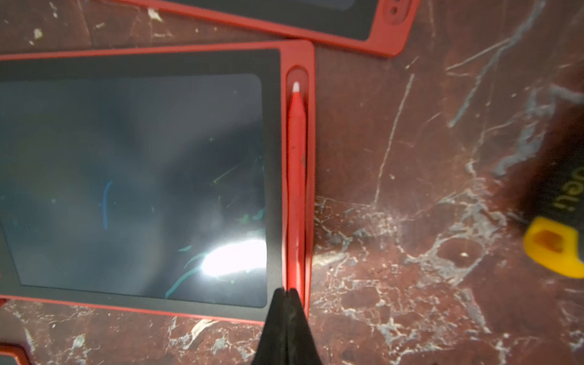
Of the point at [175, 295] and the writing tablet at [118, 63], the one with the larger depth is the point at [175, 295].
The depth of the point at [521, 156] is 100 millimeters.
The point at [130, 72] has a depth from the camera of 100 millimeters.
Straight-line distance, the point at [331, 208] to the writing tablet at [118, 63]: 126 millimeters.
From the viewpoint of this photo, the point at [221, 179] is 110 millimeters away.
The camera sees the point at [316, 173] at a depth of 109 millimeters.
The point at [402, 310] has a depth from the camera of 125 millimeters.
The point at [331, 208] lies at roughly 113 millimeters from the camera.
